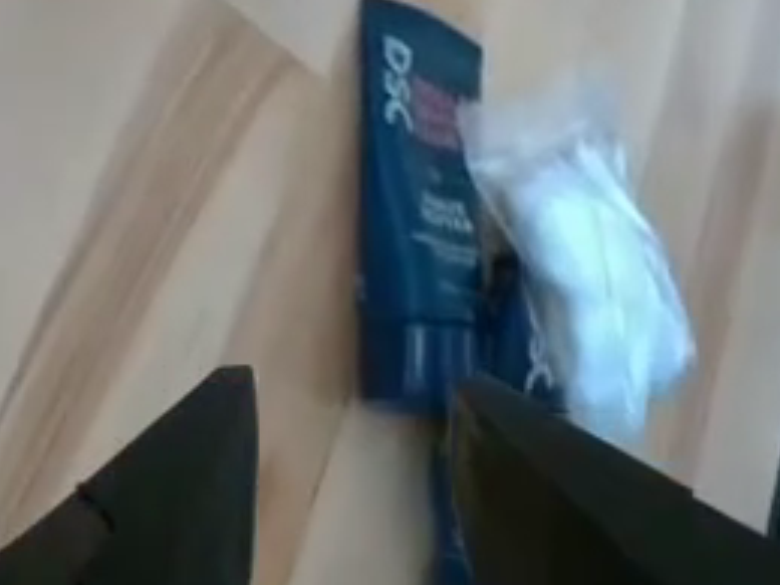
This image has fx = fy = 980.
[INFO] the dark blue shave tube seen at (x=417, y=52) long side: 0.104 m.
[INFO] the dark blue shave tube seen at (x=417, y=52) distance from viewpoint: 0.250 m.
